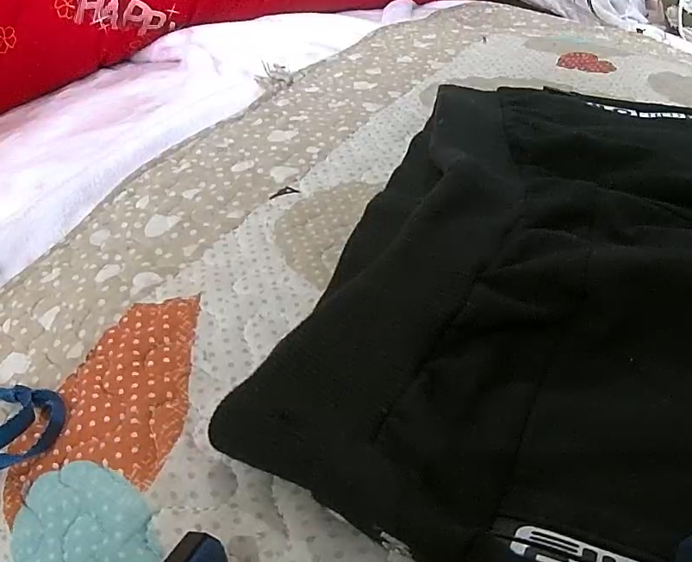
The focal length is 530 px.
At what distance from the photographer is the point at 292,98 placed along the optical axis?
0.35 m

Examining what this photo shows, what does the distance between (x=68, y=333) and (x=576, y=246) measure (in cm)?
18.9

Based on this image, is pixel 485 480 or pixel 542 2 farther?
pixel 542 2

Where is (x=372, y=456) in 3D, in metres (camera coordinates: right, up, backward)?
(0.006, -0.040, -0.118)

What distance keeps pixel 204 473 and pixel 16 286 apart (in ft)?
0.55

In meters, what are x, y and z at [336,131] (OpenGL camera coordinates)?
(-0.008, 0.087, -0.303)

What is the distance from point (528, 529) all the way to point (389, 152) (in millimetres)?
213

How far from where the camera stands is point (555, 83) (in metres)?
0.35

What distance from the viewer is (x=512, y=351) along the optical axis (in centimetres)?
13.8

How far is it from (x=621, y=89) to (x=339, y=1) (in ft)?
1.29

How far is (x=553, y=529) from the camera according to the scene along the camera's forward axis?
0.329ft

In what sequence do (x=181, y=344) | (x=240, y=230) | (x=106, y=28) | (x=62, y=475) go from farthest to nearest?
(x=106, y=28)
(x=240, y=230)
(x=181, y=344)
(x=62, y=475)

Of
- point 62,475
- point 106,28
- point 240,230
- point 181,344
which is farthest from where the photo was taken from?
point 106,28

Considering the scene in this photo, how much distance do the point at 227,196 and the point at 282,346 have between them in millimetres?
130

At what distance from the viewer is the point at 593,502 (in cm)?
10.5

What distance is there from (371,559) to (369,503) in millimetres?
15

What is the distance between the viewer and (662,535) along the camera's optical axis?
9.4cm

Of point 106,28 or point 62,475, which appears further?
point 106,28

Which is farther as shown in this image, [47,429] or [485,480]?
[47,429]

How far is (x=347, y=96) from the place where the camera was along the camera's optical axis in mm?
347

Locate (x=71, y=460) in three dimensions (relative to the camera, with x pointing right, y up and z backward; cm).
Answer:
(-8.7, -5.0, -14.2)

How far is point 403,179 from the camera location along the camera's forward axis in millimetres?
223

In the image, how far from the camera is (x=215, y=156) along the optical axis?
0.29 meters
